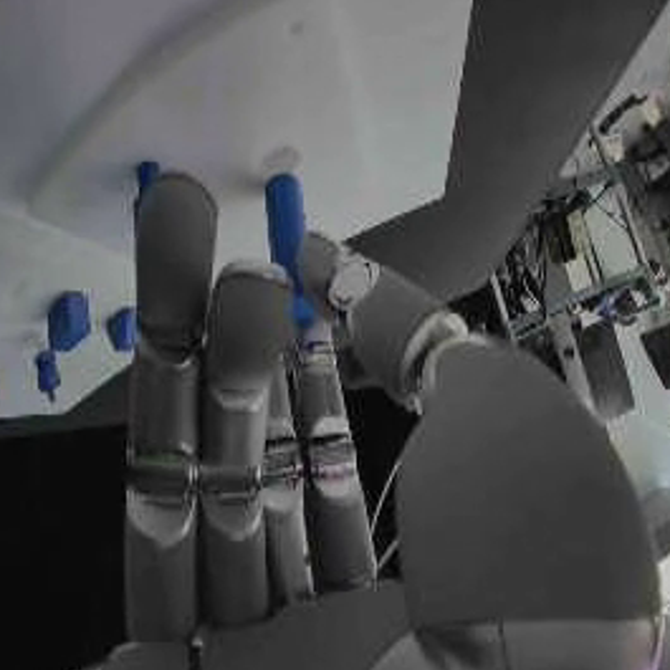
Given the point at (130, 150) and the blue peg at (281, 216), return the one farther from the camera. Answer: blue peg at (281, 216)
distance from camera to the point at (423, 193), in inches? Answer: 8.3
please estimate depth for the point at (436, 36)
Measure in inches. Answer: 4.1
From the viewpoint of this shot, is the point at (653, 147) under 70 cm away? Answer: no
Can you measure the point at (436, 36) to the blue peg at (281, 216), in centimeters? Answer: 8.0
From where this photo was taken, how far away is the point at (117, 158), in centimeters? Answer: 9.8
